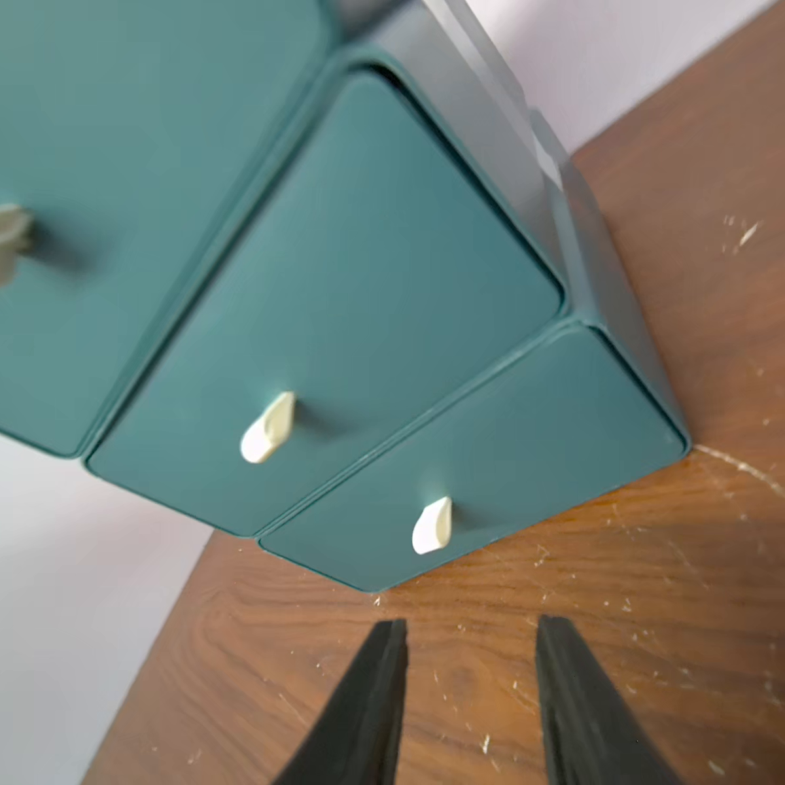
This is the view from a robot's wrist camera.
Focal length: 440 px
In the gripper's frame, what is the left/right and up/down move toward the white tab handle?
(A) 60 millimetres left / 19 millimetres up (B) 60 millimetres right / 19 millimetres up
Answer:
(A)
